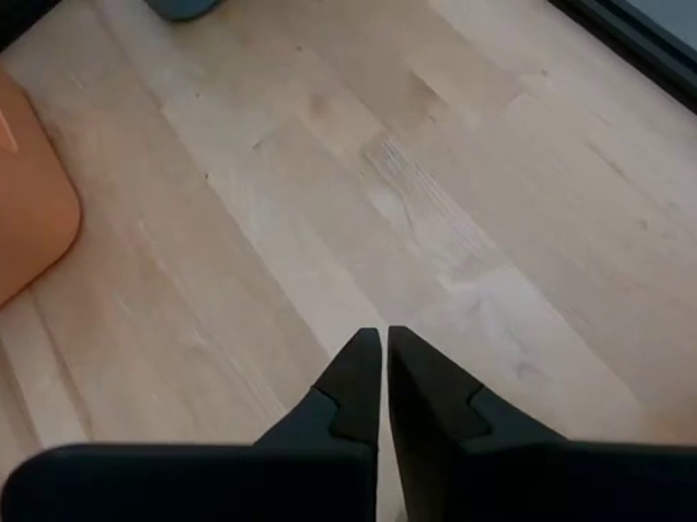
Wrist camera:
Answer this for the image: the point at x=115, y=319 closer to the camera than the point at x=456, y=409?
No

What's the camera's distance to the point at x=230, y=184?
About 0.389 metres

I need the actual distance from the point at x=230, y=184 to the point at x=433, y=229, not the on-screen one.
About 0.171 metres

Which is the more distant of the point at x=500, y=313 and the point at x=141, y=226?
The point at x=141, y=226

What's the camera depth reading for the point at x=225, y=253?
About 0.374 metres

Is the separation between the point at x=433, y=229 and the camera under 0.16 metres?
No

